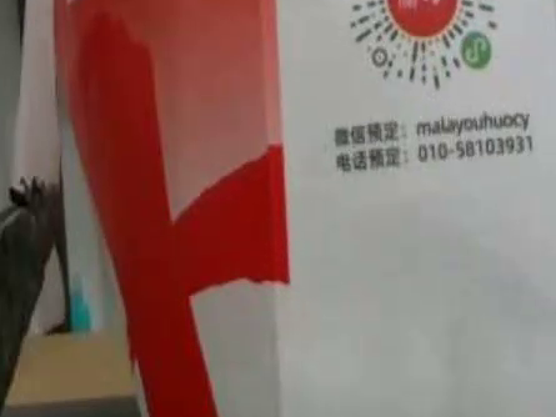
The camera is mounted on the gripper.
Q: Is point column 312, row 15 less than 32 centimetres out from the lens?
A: yes
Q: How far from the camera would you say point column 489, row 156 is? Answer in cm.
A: about 18.7 centimetres
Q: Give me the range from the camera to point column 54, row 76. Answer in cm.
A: about 24.5 centimetres
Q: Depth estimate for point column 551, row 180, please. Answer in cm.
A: about 18.8 centimetres
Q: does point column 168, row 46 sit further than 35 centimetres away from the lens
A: no
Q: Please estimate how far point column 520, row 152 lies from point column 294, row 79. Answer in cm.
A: about 7.1 centimetres
